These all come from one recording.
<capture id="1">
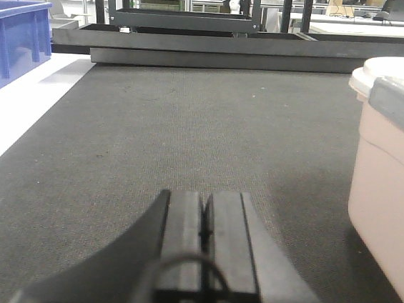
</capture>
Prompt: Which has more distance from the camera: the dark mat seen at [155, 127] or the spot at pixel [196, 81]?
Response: I think the spot at pixel [196, 81].

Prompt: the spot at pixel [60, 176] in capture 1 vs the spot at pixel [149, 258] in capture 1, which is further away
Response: That's the spot at pixel [60, 176] in capture 1.

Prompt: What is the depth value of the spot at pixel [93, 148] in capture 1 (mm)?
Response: Somewhere near 487 mm.

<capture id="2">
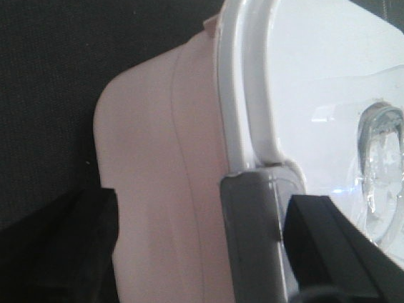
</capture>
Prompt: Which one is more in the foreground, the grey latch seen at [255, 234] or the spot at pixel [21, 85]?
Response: Looks like the grey latch seen at [255, 234].

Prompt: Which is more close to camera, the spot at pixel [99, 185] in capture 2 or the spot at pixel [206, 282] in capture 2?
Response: The spot at pixel [206, 282] in capture 2 is nearer the lens.

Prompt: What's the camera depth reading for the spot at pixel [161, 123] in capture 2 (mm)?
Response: It's roughly 165 mm from the lens.

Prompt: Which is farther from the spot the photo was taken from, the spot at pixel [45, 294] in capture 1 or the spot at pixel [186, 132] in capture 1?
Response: The spot at pixel [186, 132] in capture 1, it's more distant.

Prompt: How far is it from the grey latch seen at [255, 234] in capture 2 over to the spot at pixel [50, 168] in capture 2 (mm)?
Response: Approximately 154 mm.

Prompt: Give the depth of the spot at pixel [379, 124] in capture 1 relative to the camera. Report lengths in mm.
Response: Somewhere near 258 mm.

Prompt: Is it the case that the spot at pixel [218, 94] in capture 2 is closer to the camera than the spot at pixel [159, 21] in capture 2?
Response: Yes

